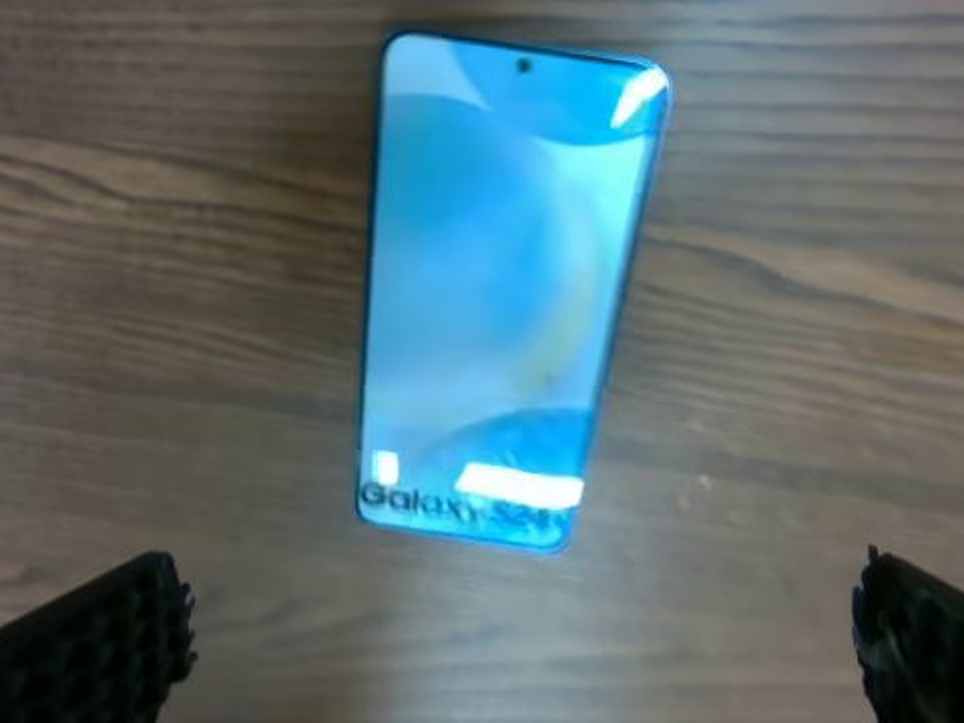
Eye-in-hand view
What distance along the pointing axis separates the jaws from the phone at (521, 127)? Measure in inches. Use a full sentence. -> Along where the gripper points, the separation between its tips and the phone at (521, 127) is 4.2 in.
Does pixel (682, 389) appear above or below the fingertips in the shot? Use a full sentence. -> Pixel (682, 389) appears above the fingertips in the shot.
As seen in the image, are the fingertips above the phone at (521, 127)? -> No.
